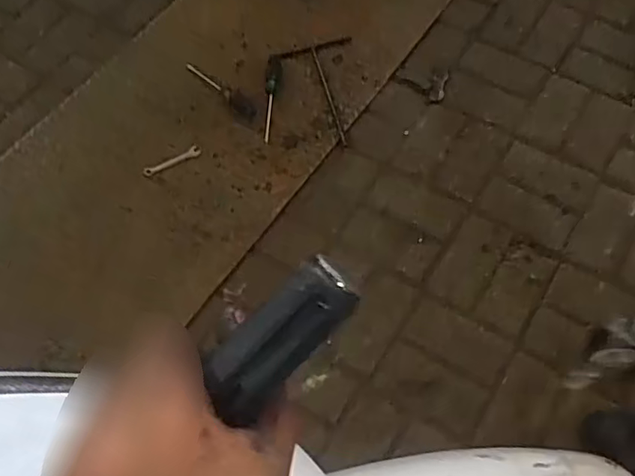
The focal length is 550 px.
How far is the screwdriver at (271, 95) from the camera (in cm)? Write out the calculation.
Edges: (277, 56), (263, 141)
Actual size parallel to the image plane ≈ 20.2 cm
Apparent size = √((277 − 263)² + (141 − 56)²) = 86 px
Depth = focal length × actual size ÷ apparent size = 550 × 20.2 ÷ 86 = 129.2 cm
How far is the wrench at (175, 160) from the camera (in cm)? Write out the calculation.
Edges: (143, 175), (200, 149)
Actual size parallel to the image plane ≈ 13.9 cm
Apparent size = √((200 − 143)² + (175 − 149)²) = 63 px
Depth = focal length × actual size ÷ apparent size = 550 × 13.9 ÷ 63 = 121.3 cm
